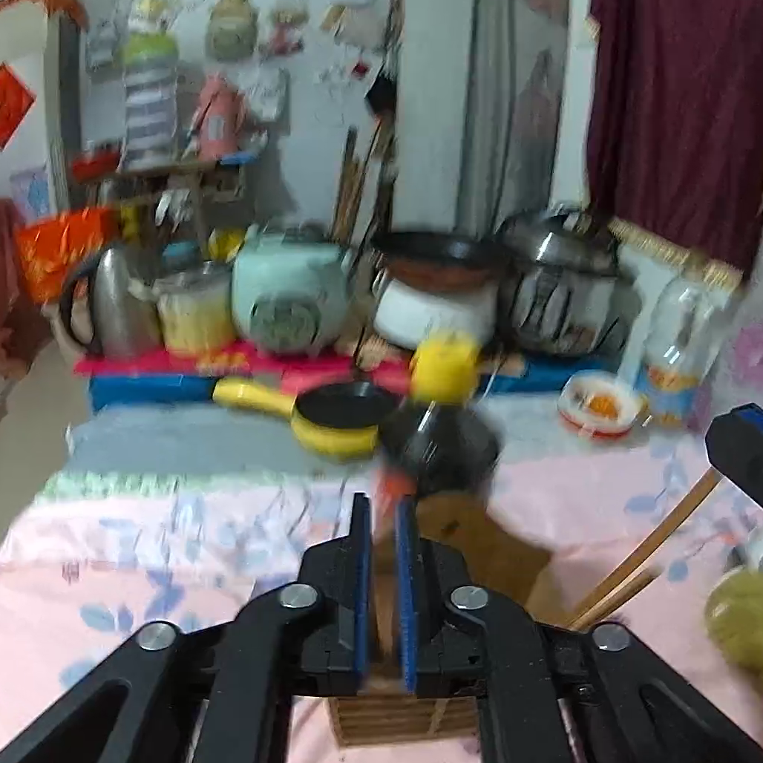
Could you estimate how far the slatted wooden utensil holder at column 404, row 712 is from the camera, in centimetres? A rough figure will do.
around 23 centimetres

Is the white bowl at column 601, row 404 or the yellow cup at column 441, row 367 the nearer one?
the yellow cup

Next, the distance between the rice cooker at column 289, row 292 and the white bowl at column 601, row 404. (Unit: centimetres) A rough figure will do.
around 52 centimetres

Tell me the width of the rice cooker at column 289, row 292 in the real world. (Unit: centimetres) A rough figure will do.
around 21 centimetres

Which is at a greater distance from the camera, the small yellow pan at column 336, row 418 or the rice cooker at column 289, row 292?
the rice cooker

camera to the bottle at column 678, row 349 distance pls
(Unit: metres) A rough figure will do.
around 0.60 metres

